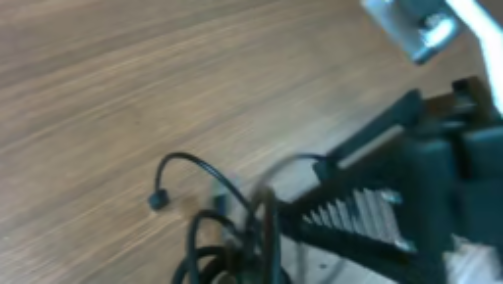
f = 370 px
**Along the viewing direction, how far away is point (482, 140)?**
12.1 cm.

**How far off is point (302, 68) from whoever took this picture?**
38.4 cm.

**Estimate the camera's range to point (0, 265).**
22.7 cm.

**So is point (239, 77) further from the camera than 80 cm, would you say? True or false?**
False.

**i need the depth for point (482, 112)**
12.9 cm.

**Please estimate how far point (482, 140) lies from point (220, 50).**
27.3 cm.

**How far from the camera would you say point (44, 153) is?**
26.5 cm.

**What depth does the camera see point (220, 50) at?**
35.7 cm.

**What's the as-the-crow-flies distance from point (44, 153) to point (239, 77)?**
17.7 cm.

